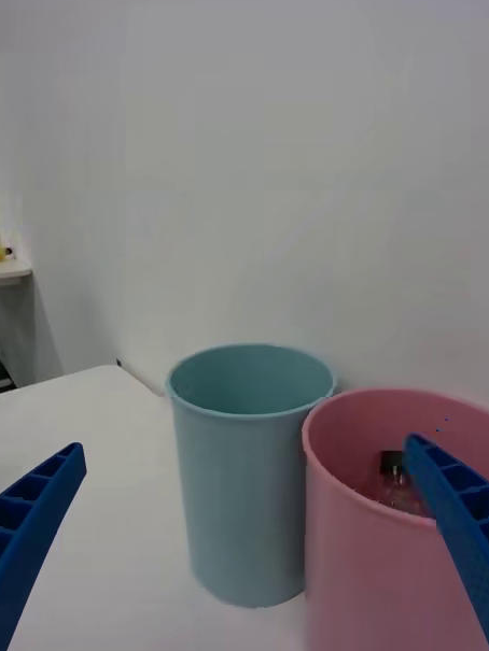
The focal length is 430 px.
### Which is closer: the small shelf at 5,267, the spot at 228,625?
spot at 228,625

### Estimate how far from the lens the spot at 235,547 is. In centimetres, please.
38.9

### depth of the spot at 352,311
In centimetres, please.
43.4

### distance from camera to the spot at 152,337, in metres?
0.831

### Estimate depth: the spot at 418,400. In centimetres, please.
37.0

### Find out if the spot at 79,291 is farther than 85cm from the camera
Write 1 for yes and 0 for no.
1

